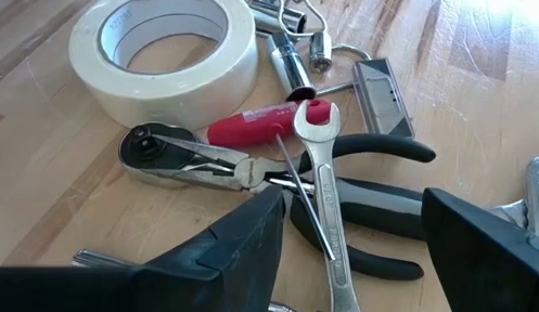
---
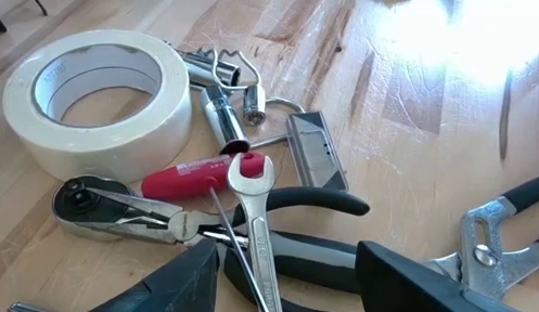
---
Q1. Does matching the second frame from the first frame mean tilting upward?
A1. yes

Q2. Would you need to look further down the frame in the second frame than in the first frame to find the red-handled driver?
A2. yes

